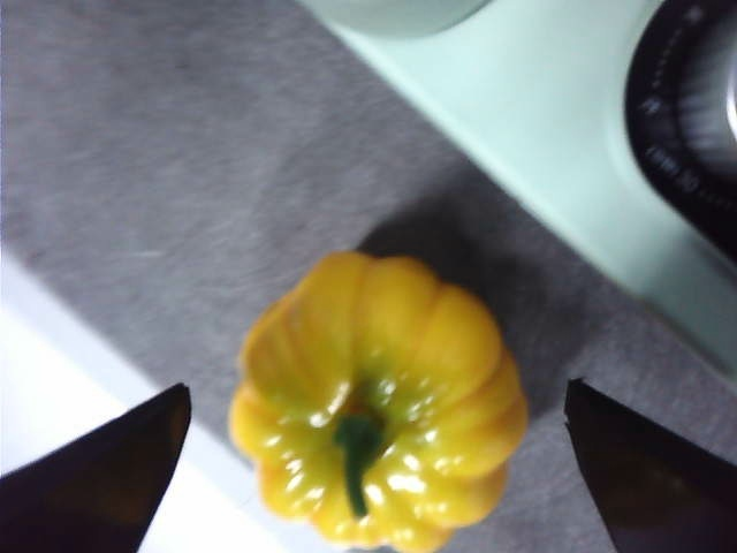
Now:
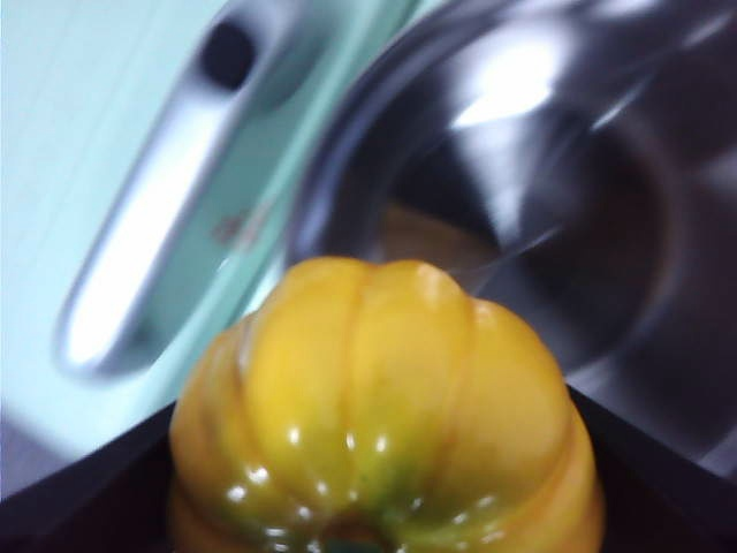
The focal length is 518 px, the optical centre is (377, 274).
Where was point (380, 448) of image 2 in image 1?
moved
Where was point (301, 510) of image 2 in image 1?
moved
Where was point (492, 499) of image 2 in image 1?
moved
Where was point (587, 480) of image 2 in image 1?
on the gripper
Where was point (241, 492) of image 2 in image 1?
moved
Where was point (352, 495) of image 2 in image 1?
moved
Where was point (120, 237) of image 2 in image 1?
out of view
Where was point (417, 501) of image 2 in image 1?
moved
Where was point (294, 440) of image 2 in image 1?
moved
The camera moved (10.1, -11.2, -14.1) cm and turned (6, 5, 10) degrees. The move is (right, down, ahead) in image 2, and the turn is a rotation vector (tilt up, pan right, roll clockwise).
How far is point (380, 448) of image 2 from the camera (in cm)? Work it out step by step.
Same point in image 1: it moved, so can't triangulate
Depth ~ 7.4 cm
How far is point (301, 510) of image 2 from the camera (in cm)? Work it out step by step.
Same point in image 1: it moved, so can't triangulate
Depth ~ 7.5 cm
